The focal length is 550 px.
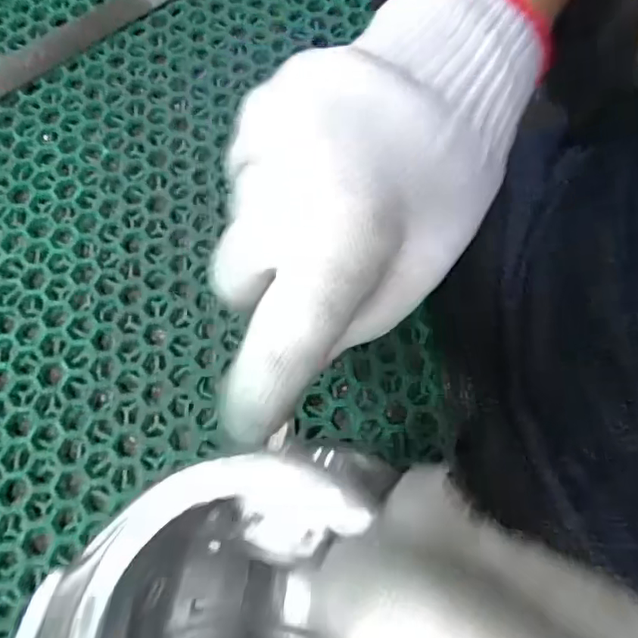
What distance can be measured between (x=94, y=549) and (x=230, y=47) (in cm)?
23.1

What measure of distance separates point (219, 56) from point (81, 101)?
0.072 metres

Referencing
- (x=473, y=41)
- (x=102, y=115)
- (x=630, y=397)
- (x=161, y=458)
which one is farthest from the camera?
(x=630, y=397)

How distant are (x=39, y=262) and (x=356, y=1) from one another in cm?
20.3

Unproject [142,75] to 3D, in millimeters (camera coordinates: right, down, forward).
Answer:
(-89, -124, 262)

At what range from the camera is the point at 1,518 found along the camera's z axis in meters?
0.222

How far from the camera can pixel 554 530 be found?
361mm

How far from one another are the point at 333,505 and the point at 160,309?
134 mm

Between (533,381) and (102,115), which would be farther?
(533,381)

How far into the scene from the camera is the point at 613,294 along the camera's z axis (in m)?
0.292

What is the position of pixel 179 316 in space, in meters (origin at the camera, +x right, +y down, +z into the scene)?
(-0.059, -0.003, 0.238)

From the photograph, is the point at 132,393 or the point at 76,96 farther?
the point at 76,96

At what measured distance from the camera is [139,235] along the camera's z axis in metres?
0.245

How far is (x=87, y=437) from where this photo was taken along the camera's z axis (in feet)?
0.746

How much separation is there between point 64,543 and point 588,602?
17.7 cm

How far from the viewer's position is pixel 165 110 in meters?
0.258

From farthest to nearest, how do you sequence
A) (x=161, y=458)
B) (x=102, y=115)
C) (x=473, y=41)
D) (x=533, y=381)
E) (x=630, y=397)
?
(x=533, y=381) > (x=630, y=397) > (x=102, y=115) > (x=161, y=458) > (x=473, y=41)

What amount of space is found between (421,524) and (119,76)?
251 millimetres

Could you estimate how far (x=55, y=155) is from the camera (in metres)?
0.253

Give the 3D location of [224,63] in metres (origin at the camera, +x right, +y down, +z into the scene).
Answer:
(-0.048, -0.131, 0.262)

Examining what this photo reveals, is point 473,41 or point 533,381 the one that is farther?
point 533,381

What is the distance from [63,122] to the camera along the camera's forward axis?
10.11 inches

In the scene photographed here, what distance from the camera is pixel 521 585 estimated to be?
0.386ft
